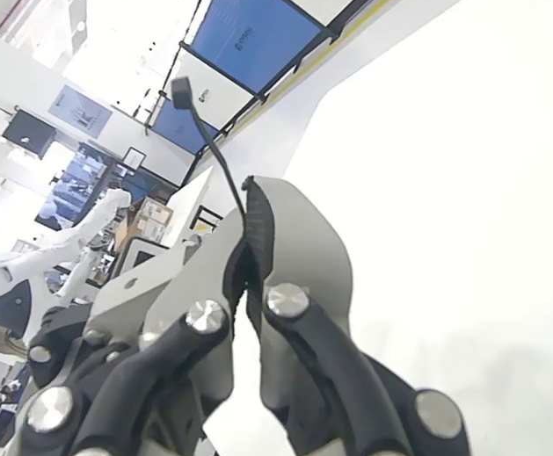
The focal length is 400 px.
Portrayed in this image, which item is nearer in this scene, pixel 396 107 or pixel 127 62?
pixel 396 107

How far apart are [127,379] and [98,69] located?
570.9 centimetres

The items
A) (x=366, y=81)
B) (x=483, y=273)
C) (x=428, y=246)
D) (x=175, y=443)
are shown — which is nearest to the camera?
(x=175, y=443)

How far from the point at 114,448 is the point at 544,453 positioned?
0.215 meters

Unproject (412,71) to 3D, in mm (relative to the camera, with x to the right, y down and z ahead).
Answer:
(169, -195, 474)

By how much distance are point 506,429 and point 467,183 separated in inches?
6.99

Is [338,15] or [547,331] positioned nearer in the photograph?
[547,331]

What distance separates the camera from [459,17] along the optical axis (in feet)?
1.443

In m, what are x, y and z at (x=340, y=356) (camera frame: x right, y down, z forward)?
(0.013, 0.025, 0.080)

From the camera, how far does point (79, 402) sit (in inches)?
2.93

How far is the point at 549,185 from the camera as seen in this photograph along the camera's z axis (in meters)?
0.252

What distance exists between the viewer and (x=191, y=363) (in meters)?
0.084

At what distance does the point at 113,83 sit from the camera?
4.945m

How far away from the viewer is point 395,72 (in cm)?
51.4

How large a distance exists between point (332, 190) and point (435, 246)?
0.703 feet

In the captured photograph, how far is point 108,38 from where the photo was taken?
485.9cm

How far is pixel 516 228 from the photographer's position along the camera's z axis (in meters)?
0.260
